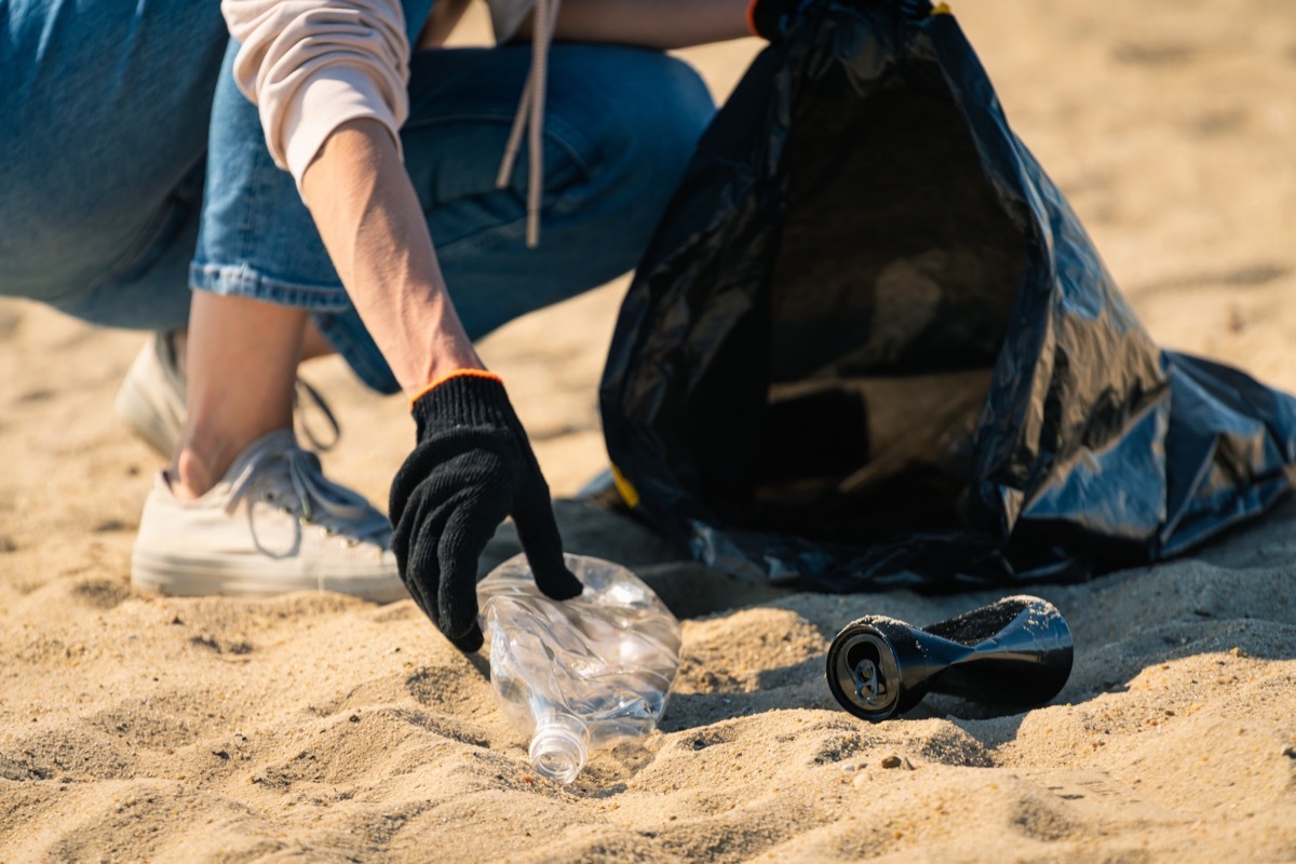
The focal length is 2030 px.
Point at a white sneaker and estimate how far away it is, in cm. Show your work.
Location: (266, 532)
Edge pixels: (138, 532), (390, 535)
Span in the image = √((390 - 138)² + (535 - 532)²) = 252 px
Real span ≈ 16.9 cm
Depth = focal length × real span / span in the image = 2030 × 16.9 / 252 = 136.1 cm
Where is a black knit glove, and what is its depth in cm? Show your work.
Location: (471, 502)
Edge pixels: (471, 374), (471, 650)
Span in the image = 650 - 374 = 276 px
Real span ≈ 15.4 cm
Depth = focal length × real span / span in the image = 2030 × 15.4 / 276 = 113.3 cm
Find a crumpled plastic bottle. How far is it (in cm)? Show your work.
Location: (578, 661)
Edge pixels: (524, 557), (617, 744)
Span in the image = √((617 - 524)² + (744 - 557)²) = 209 px
Real span ≈ 12.0 cm
Depth = focal length × real span / span in the image = 2030 × 12.0 / 209 = 116.6 cm
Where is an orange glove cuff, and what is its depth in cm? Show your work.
Location: (453, 376)
Edge pixels: (409, 396), (493, 372)
Span in the image = √((493 - 409)² + (396 - 372)²) = 87 px
Real span ≈ 4.8 cm
Depth = focal length × real span / span in the image = 2030 × 4.8 / 87 = 112.0 cm
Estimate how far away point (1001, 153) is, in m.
1.263
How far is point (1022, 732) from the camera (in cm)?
110.8
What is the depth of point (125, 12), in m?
1.303
